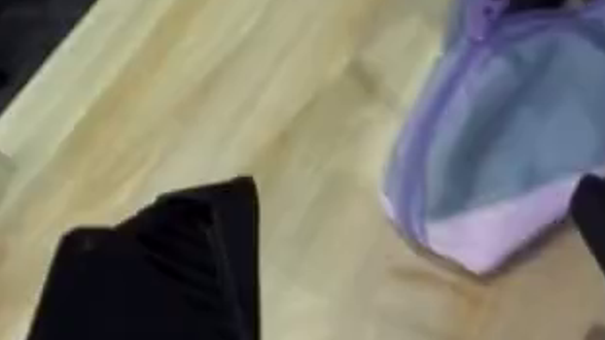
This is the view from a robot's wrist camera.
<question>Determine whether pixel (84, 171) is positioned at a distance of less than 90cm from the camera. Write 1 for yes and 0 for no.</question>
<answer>1</answer>
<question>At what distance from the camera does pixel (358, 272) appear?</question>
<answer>Approximately 35.8cm.</answer>
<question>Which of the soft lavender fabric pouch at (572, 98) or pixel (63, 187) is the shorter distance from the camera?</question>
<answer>That's the soft lavender fabric pouch at (572, 98).</answer>
